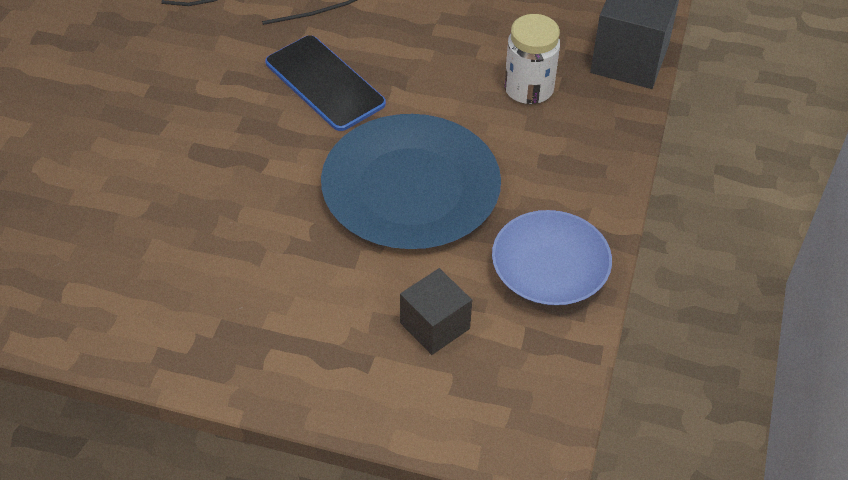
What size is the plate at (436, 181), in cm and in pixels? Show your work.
Real span: about 19.9 cm
Endpoints: (321, 181), (500, 181)
Span in pixels = 500 - 321 = 179 px
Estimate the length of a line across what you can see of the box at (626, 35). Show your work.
Real span: about 8.6 cm
Endpoints: (597, 29), (668, 45)
Span in pixels = sqrt((668 - 597)^2 + (45 - 29)^2) = 73 px
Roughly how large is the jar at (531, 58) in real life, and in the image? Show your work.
Real span: about 10.6 cm
Endpoints: (527, 103), (536, 14)
Span in pixels = sqrt((536 - 527)^2 + (103 - 14)^2) = 89 px
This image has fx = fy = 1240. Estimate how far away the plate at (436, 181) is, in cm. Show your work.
Distance from the camera = focal length * real span / span in pixels = 1240 * 19.9 / 179 = 137.9 cm
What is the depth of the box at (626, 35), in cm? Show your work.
Distance from the camera = focal length * real span / span in pixels = 1240 * 8.6 / 73 = 146.1 cm
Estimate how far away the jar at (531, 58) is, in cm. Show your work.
Distance from the camera = focal length * real span / span in pixels = 1240 * 10.6 / 89 = 147.7 cm
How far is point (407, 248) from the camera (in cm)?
131.9
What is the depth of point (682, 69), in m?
2.691
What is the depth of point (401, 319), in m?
1.271
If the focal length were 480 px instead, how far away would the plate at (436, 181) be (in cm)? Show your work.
Distance from the camera = focal length * real span / span in pixels = 480 * 19.9 / 179 = 53.4 cm
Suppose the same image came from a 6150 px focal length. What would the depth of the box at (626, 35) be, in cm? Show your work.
Distance from the camera = focal length * real span / span in pixels = 6150 * 8.6 / 73 = 724.5 cm
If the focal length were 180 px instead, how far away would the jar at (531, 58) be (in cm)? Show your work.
Distance from the camera = focal length * real span / span in pixels = 180 * 10.6 / 89 = 21.4 cm
